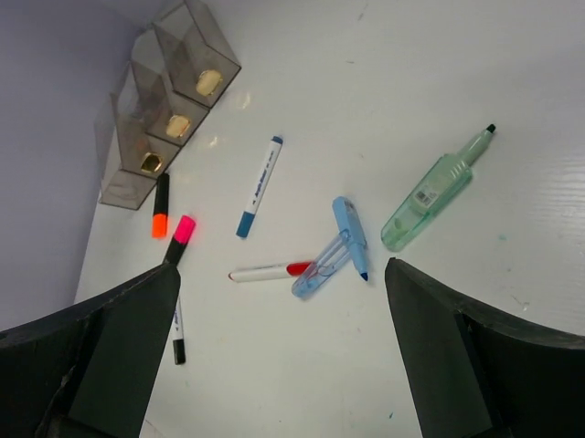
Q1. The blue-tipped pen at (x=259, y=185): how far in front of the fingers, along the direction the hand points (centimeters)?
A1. 21.5 centimeters

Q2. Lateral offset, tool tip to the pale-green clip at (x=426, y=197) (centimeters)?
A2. right 10.4 centimeters

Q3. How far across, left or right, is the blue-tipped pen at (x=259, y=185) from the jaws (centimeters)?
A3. left 3.4 centimeters

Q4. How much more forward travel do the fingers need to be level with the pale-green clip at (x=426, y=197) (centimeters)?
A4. 10.5 centimeters

